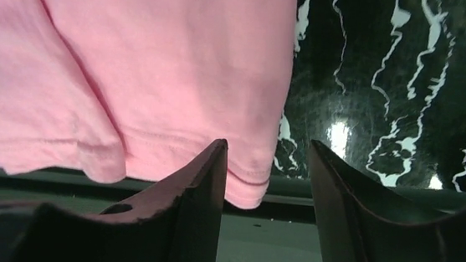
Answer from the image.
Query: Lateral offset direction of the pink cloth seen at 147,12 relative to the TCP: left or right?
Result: left
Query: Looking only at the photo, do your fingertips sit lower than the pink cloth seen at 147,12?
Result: yes
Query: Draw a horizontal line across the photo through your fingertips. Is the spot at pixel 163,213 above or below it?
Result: below
